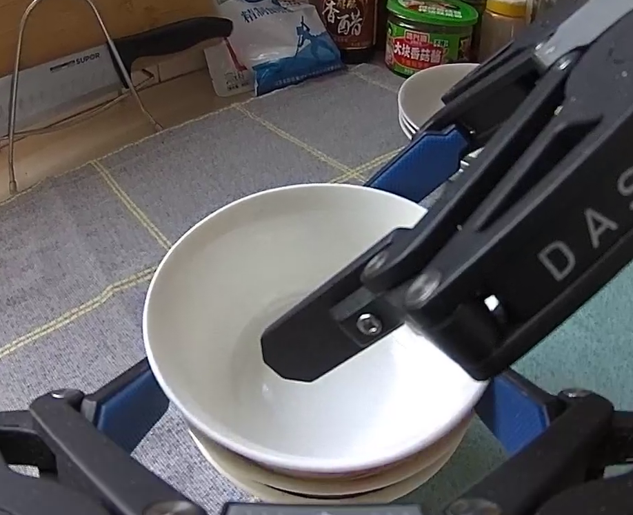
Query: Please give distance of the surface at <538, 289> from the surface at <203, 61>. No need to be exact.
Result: 56 centimetres.
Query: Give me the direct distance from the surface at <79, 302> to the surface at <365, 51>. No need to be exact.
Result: 43 centimetres.
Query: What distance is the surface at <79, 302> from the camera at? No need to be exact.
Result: 28 centimetres.
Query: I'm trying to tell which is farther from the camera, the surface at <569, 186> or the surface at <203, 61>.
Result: The surface at <203, 61>.
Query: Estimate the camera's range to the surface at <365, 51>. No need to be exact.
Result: 56 centimetres.
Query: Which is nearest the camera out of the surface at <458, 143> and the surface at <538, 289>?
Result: The surface at <538, 289>.
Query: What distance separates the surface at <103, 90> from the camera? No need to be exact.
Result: 41 centimetres.
